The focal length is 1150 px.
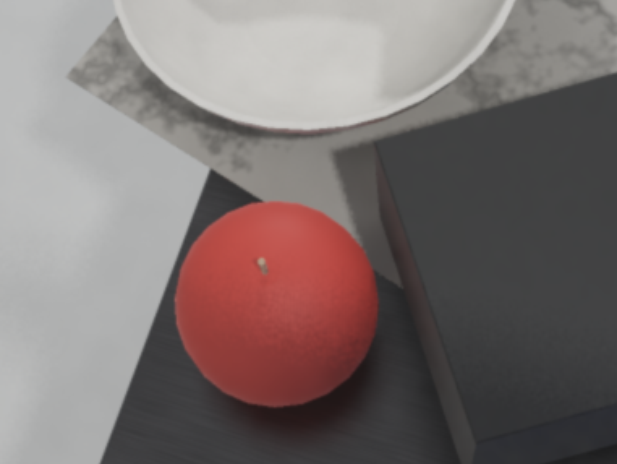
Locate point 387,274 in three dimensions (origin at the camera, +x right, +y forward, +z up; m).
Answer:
(0.032, 0.478, -0.017)

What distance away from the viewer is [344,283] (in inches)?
16.29

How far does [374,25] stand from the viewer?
51.7cm

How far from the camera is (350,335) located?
1.364ft

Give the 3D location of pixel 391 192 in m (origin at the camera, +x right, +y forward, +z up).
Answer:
(0.029, 0.410, 0.014)

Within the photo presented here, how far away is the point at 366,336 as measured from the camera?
16.76 inches

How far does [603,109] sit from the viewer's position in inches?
16.30

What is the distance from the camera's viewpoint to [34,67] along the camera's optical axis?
1.431 meters

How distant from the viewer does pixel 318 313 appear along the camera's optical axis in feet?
1.335

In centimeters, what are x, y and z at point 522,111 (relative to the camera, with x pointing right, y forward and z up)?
(7.7, 41.7, 4.4)

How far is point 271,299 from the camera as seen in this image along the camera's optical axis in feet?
1.329

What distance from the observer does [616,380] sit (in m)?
0.379
